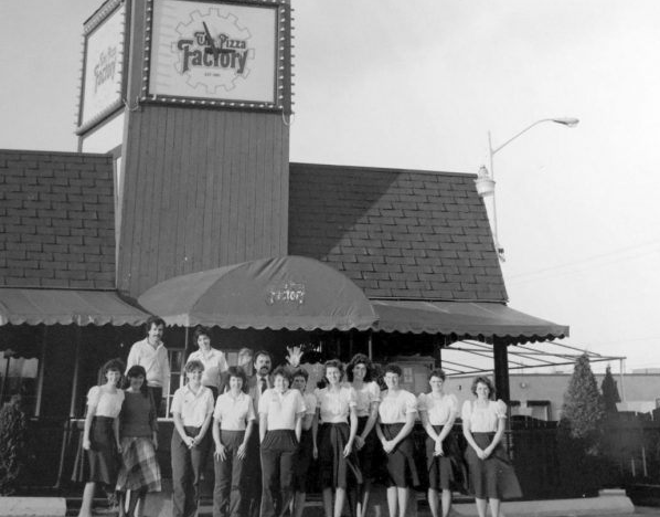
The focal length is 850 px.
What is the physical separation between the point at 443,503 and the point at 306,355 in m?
5.18

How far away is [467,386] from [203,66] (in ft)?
91.3

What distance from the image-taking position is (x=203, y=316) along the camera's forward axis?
1127 cm

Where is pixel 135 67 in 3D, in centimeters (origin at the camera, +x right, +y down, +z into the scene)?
(-326, -319, 1415)

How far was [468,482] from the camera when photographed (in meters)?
9.68

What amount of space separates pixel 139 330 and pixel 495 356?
6.03 metres

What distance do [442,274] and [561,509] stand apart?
15.5 feet

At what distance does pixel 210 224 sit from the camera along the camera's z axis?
1407 centimetres

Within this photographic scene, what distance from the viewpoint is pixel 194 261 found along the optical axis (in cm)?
1388

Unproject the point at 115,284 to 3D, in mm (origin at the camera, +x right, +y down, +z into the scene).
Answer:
(-3398, 411, 13429)

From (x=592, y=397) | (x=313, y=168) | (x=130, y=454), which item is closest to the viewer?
(x=130, y=454)

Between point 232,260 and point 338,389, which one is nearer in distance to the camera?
point 338,389

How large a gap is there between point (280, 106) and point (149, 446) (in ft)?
23.6

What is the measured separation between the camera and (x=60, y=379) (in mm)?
13234

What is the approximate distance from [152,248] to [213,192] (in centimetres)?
139

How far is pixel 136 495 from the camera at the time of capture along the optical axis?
932 cm

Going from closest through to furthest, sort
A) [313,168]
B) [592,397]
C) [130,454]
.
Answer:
[130,454], [592,397], [313,168]

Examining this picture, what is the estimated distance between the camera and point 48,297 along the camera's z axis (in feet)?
40.9

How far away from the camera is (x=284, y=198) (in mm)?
14449

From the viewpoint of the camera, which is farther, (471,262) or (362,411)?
(471,262)

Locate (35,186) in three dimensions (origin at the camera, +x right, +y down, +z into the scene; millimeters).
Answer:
(-4861, -1194, 13969)

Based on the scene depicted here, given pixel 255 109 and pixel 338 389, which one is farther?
pixel 255 109

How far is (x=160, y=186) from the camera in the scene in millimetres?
13947
